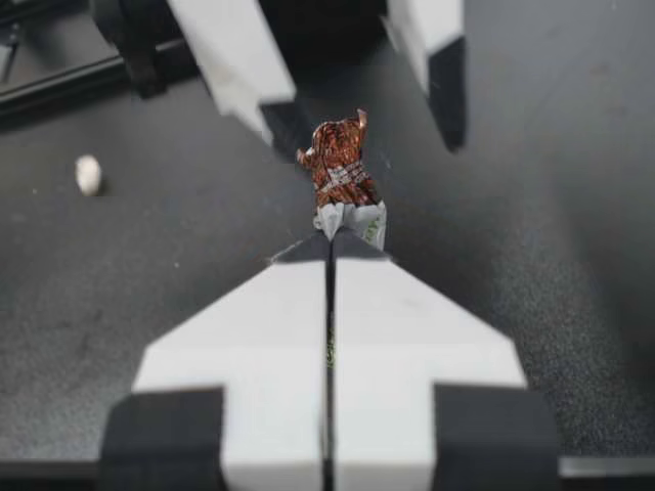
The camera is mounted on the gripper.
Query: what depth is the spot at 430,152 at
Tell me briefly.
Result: Looks like 17.9 inches.
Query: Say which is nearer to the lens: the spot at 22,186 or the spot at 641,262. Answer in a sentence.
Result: The spot at 641,262 is closer.
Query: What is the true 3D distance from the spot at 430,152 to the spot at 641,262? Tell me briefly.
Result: roughly 6.1 inches
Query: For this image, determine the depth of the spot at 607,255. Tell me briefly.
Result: Close to 14.8 inches.
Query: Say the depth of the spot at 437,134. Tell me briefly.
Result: Roughly 18.2 inches.
